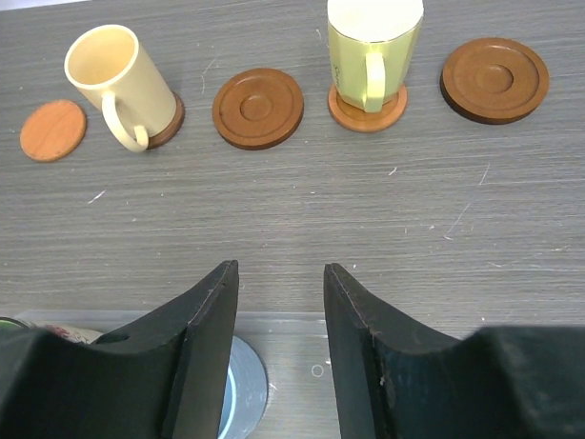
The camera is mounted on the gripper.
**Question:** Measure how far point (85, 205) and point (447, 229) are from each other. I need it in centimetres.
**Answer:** 40.4 centimeters

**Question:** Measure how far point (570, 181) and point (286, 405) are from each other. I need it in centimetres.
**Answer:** 35.1 centimeters

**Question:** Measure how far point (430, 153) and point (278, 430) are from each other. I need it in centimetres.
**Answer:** 31.3 centimeters

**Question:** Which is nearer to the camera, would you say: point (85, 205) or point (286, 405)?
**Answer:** point (286, 405)

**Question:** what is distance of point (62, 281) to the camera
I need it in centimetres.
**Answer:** 40.4 centimeters

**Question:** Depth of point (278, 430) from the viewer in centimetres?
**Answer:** 32.7 centimeters

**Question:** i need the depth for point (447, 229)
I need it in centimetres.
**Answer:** 37.2 centimeters

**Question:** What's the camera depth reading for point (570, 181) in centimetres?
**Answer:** 37.4 centimeters

